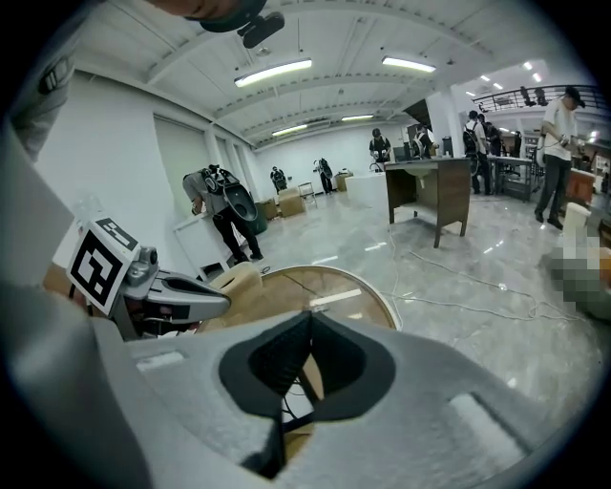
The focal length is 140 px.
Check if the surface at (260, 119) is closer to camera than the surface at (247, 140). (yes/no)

yes

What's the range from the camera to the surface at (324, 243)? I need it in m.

1.87 metres

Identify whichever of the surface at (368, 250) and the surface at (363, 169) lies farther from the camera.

the surface at (363, 169)

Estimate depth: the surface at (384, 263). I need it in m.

1.17 metres

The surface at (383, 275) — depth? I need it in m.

1.04 metres

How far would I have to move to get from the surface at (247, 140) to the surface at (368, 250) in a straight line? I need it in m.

5.53 metres

